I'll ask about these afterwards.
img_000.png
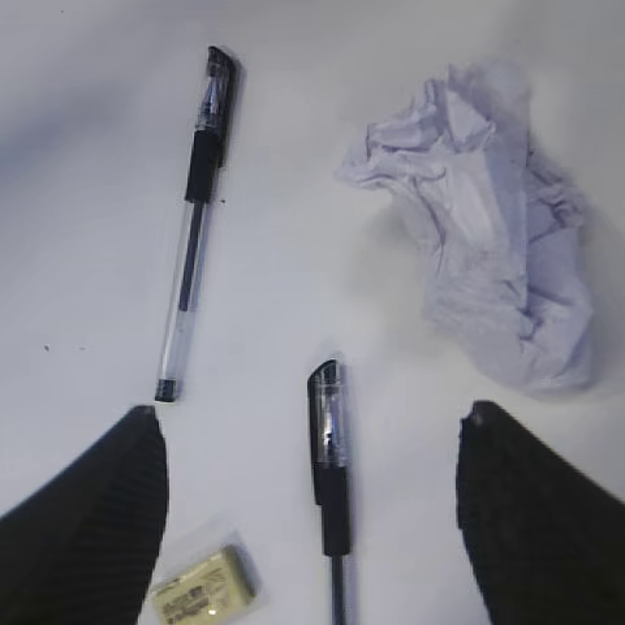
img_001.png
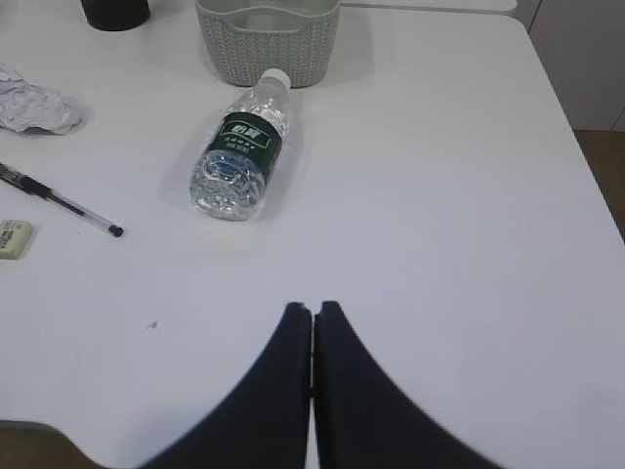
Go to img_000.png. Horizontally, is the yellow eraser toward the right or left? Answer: left
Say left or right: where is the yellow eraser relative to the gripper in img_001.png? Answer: left
